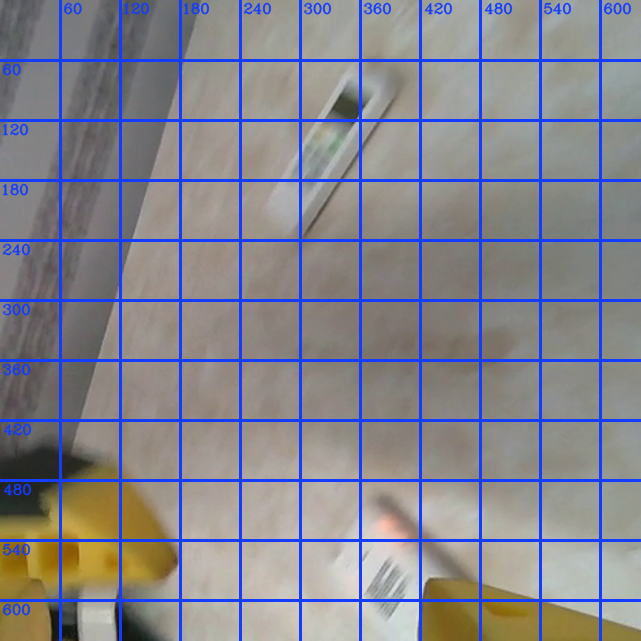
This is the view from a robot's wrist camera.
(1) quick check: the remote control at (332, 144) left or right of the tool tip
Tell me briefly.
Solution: Measured against the claw, the remote control at (332, 144) lies right.
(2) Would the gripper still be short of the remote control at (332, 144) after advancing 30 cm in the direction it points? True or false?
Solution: true
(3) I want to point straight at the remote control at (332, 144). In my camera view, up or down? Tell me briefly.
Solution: In the gripper's camera frame, the direction toward the remote control at (332, 144) is up.
